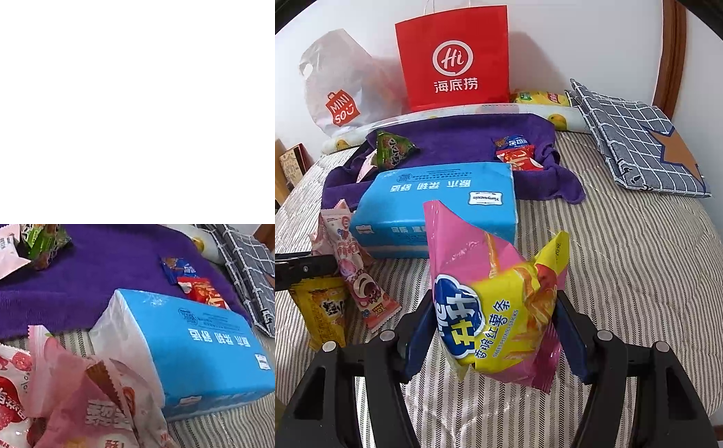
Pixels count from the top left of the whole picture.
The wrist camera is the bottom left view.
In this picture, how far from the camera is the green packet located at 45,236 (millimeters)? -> approximately 201 mm
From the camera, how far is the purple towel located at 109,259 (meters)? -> approximately 0.296 m
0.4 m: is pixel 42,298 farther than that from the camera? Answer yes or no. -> no
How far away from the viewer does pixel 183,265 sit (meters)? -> approximately 0.345 m
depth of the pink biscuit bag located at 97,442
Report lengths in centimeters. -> approximately 9.2 cm
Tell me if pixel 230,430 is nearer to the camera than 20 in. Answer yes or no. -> yes
